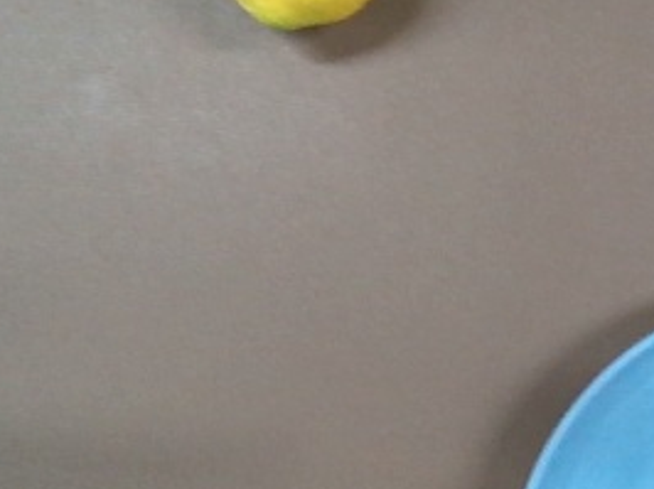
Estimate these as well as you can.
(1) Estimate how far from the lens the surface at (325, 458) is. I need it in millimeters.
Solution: 337mm
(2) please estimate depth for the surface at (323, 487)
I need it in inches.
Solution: 13.3in
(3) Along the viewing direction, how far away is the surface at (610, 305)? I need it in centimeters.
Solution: 32.1cm
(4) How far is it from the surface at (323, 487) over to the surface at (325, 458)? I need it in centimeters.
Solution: 1.0cm
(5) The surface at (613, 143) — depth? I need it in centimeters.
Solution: 32.0cm
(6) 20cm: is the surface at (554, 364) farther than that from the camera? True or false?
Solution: True
